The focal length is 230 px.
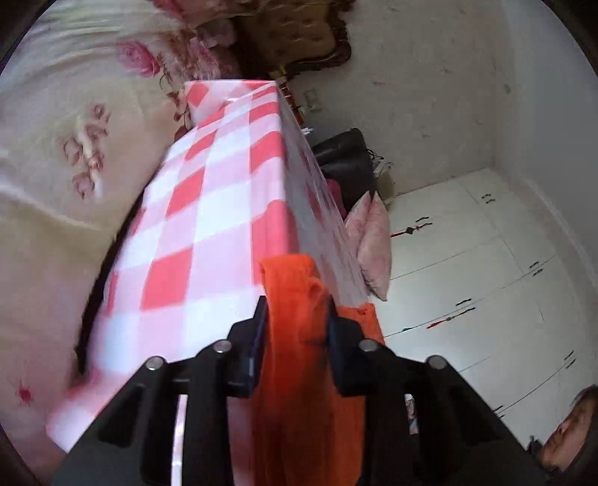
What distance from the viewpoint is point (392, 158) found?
171.6 centimetres

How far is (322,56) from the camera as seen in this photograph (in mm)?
1046

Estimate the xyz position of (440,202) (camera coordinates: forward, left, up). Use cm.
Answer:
(176.8, -129.1, 39.1)

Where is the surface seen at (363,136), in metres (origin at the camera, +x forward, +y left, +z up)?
(1.487, -0.474, 0.789)

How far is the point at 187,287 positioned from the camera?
0.477 ft

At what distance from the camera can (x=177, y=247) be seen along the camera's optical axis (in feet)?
0.573

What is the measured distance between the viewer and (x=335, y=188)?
1310 mm

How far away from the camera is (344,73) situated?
1.195 meters

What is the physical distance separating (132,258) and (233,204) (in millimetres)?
131

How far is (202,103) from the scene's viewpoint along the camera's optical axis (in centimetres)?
43.5

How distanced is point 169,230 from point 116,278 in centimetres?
8.8

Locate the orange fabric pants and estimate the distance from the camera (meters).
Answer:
(299, 354), 0.097 meters

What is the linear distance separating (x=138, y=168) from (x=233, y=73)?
0.965 metres

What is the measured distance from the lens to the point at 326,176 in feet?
4.584

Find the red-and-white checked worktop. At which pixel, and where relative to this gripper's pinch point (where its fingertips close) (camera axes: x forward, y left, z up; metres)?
(209, 209), offset (0.057, 0.076, 0.066)

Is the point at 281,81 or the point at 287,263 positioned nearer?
the point at 287,263

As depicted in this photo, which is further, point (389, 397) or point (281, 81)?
point (281, 81)

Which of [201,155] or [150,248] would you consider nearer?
[150,248]

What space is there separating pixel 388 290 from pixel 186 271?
1.596m
